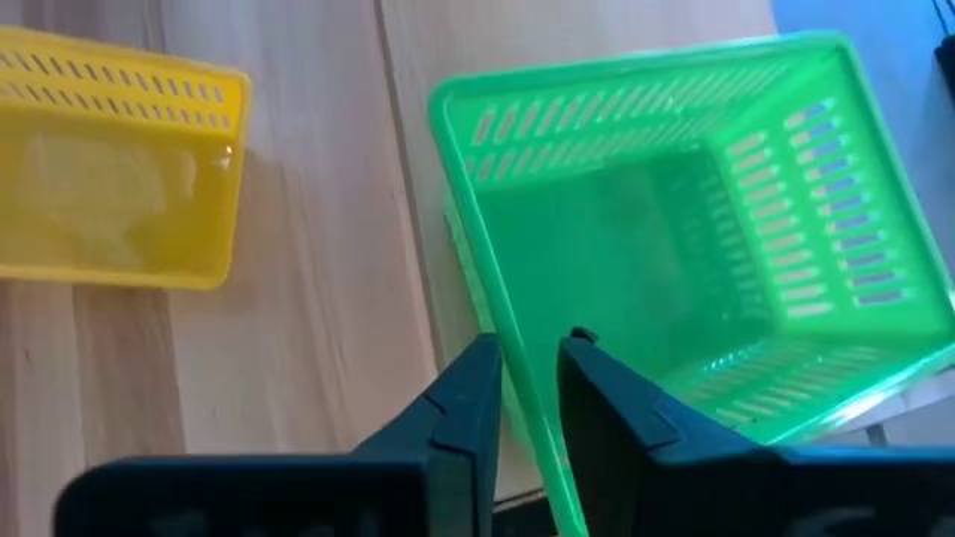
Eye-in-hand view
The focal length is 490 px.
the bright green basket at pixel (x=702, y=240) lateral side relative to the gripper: right
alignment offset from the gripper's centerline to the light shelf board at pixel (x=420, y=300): 5.4 cm to the left and 7.2 cm down
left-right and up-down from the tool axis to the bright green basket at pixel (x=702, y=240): 14.2 cm to the right and 4.6 cm down
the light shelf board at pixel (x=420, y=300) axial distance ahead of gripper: 18.8 cm
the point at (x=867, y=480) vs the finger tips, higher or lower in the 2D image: lower
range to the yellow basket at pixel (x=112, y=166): 27.1 cm
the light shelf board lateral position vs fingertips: 5.4 cm to the left
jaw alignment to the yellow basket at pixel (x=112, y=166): 22.3 cm to the left and 1.5 cm up
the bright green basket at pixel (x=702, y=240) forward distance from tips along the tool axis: 23.4 cm
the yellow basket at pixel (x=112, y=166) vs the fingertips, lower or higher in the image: higher
